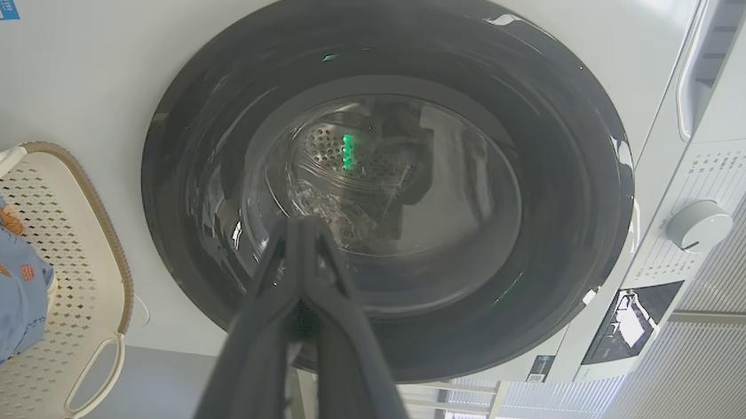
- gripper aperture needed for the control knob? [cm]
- about 4.9 centimetres
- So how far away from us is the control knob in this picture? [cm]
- about 38.7 centimetres
